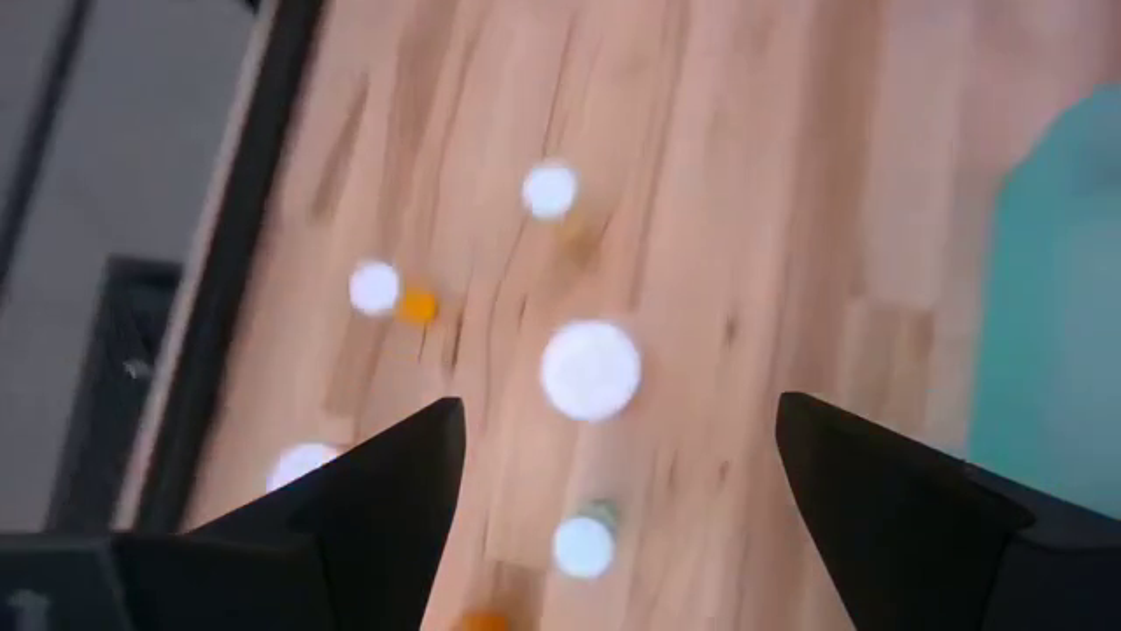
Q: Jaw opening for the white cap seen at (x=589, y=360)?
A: About 1.7 inches.
